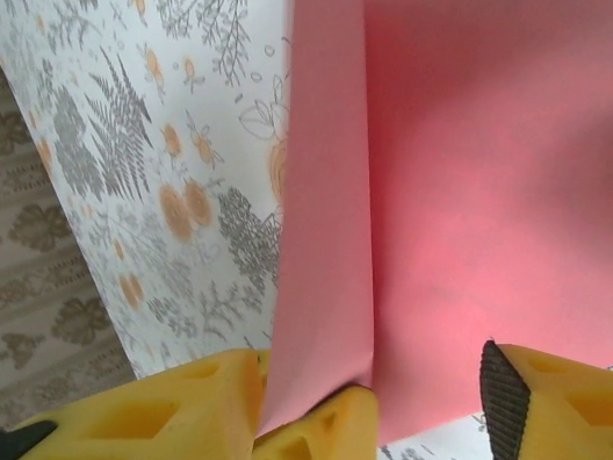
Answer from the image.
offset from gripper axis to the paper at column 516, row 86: Right: 1 inch, then up: 2 inches.
